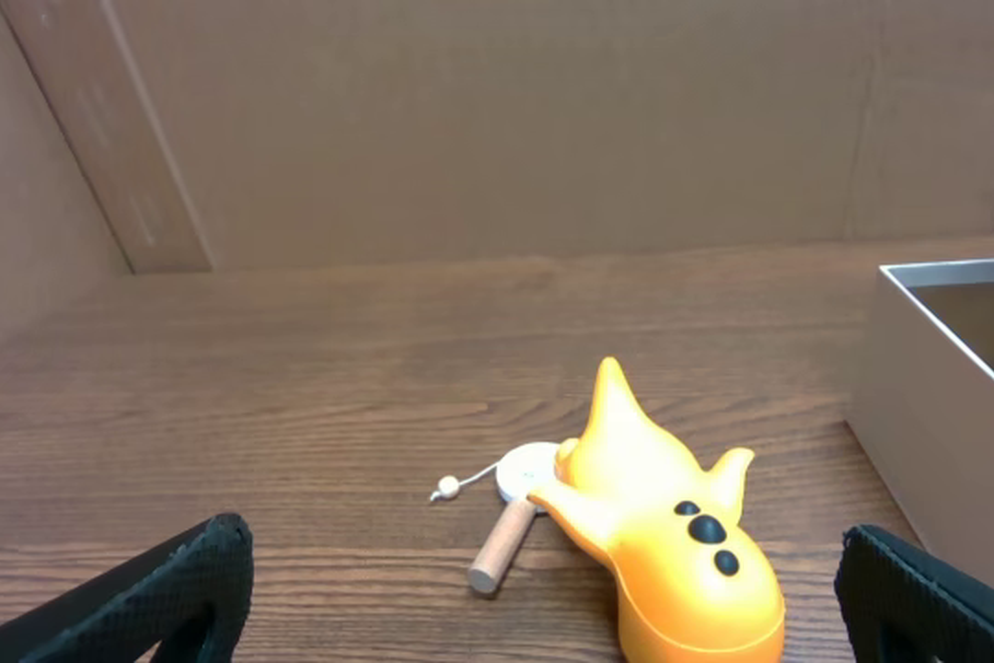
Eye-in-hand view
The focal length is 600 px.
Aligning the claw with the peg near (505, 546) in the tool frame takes 2.1 centimeters left and 14.5 centimeters down.
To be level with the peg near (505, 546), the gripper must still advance 14.1 centimeters.
